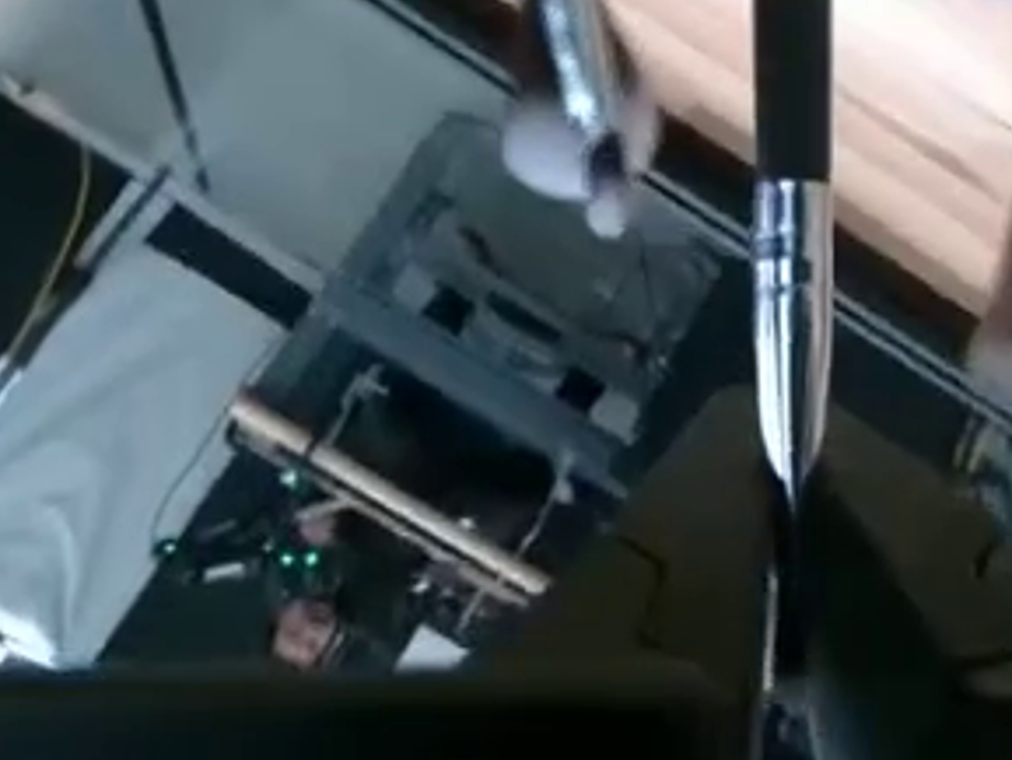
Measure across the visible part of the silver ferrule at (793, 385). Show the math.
Real span ≈ 2.5 cm
Endpoints: (793, 183), (793, 499)
Apparent span = 499 - 183 = 316 px
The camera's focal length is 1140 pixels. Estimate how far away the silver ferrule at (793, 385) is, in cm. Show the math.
Distance = focal length × real span / apparent span = 1140 × 2.5 / 316 = 9.0 cm
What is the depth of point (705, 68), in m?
0.327
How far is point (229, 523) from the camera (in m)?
2.852
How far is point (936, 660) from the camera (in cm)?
6.1
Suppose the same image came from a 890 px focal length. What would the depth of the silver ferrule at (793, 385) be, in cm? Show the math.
Distance = focal length × real span / apparent span = 890 × 2.5 / 316 = 7.0 cm
